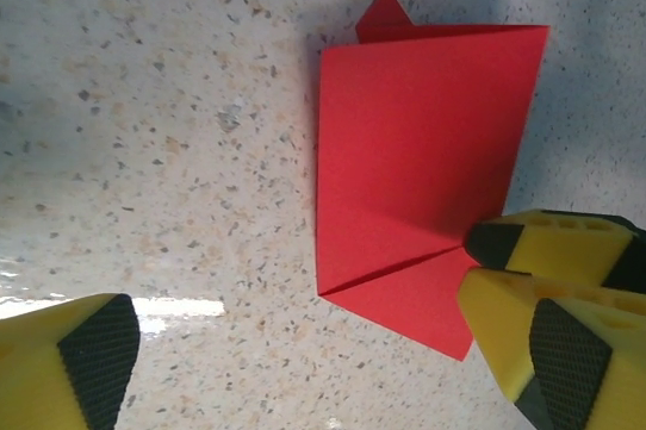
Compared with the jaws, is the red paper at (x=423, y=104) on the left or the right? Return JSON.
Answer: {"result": "right"}
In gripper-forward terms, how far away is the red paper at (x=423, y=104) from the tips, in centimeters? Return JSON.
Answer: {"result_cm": 8.9}
